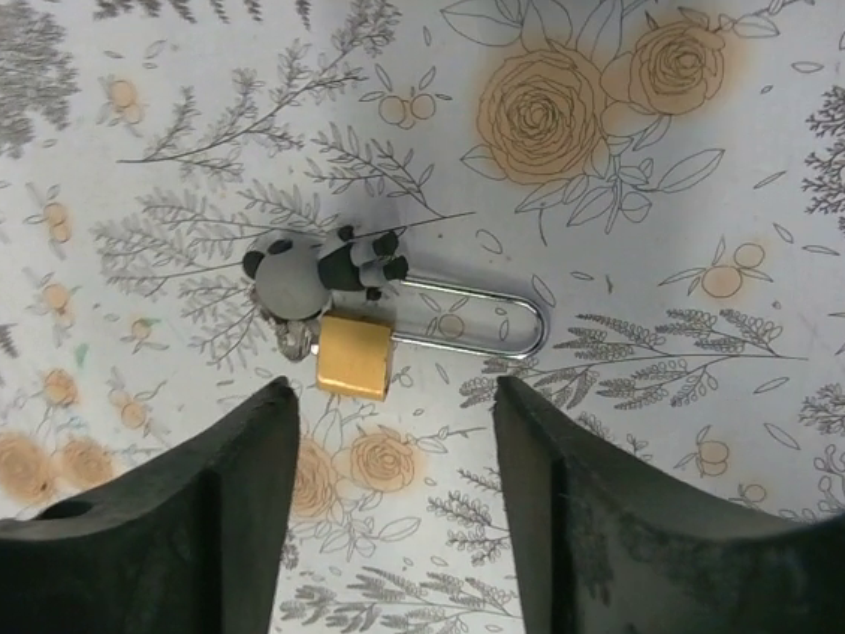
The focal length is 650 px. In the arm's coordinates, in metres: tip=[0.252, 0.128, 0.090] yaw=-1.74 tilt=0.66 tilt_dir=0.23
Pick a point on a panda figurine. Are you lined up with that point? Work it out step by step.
Panda figurine: pixel (298, 268)
Spot straight below the gripper: (467, 301)
Offset right in the image ≈ -0.056 m
Offset up in the image ≈ 0.012 m
Image right, in the arm's axes = (cos(yaw), sin(yaw)) = (cos(-1.74), sin(-1.74)) = (-0.168, -0.986)
Image up, in the arm's axes = (-sin(yaw), cos(yaw)) = (0.986, -0.168)
Move = offset right * image right + offset up * image up = -0.056 * (-0.168, -0.986) + 0.012 * (0.986, -0.168) = (0.021, 0.053) m
Goal = tip + move = (0.252, 0.128) + (0.021, 0.053) = (0.273, 0.181) m
Length of the move = sqrt(0.021^2 + 0.053^2) = 0.057 m
Lined up (within 0.02 m)? 0.057 >= 0.02, so no
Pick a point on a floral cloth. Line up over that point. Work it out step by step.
Floral cloth: pixel (685, 139)
Spot straight below the gripper: (467, 301)
Offset right in the image ≈ 0.066 m
Offset up in the image ≈ 0.054 m
Image right, in the arm's axes = (cos(yaw), sin(yaw)) = (cos(-1.74), sin(-1.74)) = (-0.168, -0.986)
Image up, in the arm's axes = (-sin(yaw), cos(yaw)) = (0.986, -0.168)
Move = offset right * image right + offset up * image up = 0.066 * (-0.168, -0.986) + 0.054 * (0.986, -0.168) = (0.042, -0.074) m
Goal = tip + move = (0.252, 0.128) + (0.042, -0.074) = (0.294, 0.054) m
Length of the move = sqrt(0.042^2 + (-0.074)^2) = 0.085 m
Lined up before the move (within 0.02 m)? 0.085 >= 0.02, so no
